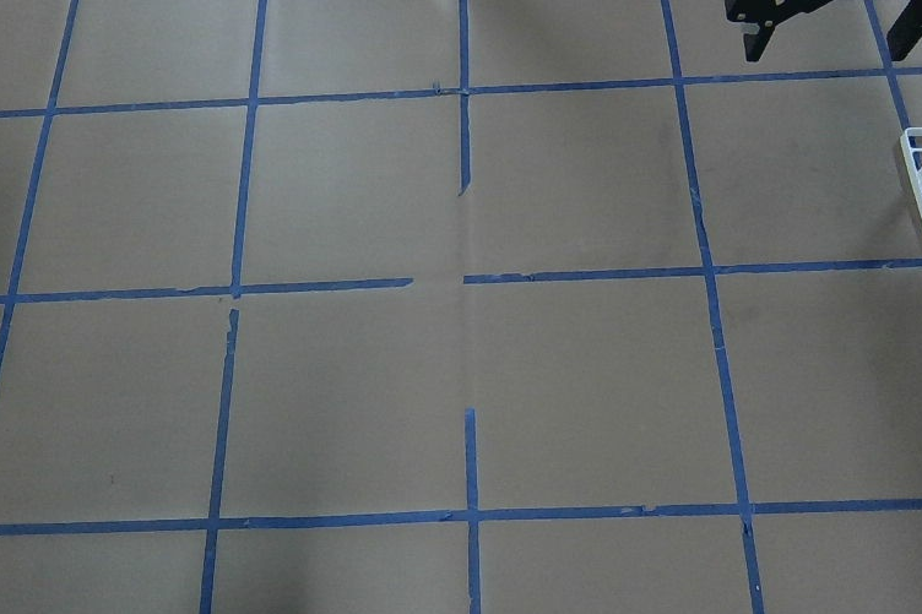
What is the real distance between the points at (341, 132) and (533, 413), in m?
0.387
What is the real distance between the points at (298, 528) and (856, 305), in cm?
58.4
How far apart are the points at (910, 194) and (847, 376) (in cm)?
22.1
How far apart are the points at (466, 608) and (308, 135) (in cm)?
53.5
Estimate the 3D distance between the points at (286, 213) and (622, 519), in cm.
46.9
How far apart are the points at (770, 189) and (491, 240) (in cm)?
30.1
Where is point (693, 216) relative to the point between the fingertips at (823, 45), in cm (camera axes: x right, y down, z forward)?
1.5, 7.9, 34.6
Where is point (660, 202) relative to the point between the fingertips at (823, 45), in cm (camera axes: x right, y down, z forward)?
-1.8, 6.4, 35.3
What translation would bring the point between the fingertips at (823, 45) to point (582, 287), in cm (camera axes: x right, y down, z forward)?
-10.6, 15.4, 31.6
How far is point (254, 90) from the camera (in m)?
0.999
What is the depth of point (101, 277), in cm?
90.8
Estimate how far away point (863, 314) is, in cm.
84.5
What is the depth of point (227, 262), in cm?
90.6
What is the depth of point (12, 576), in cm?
78.2
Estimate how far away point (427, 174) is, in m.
0.942
